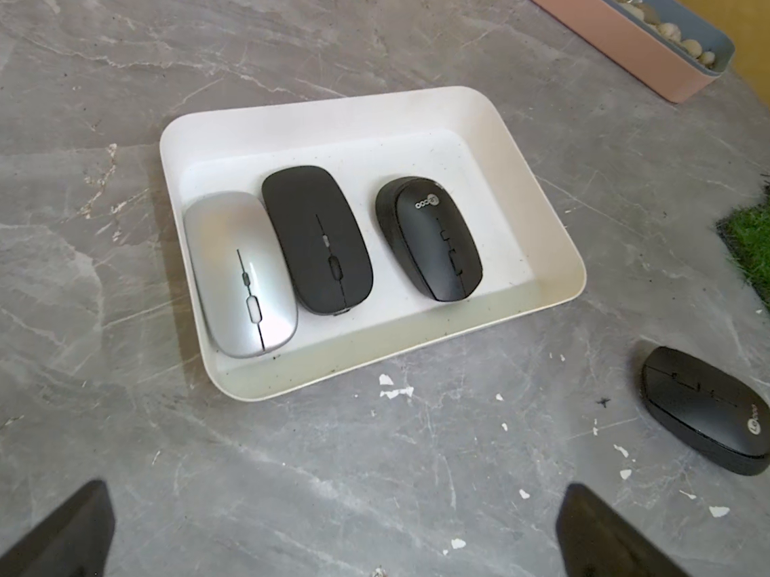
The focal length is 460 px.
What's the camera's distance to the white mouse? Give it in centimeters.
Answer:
28.6 cm
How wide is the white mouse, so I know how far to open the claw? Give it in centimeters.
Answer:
5.6 cm
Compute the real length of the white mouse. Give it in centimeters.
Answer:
10.8 cm
